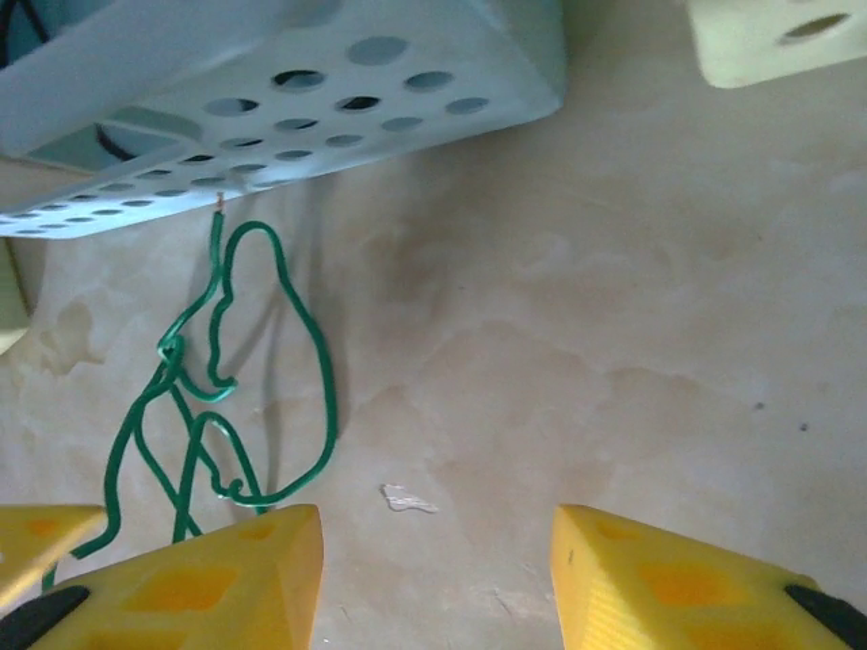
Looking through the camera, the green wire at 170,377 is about 0.181 m away.
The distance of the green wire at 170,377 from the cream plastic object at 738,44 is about 0.180 m.
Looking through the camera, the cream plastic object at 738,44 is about 0.080 m away.
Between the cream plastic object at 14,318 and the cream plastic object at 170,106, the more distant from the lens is the cream plastic object at 14,318.
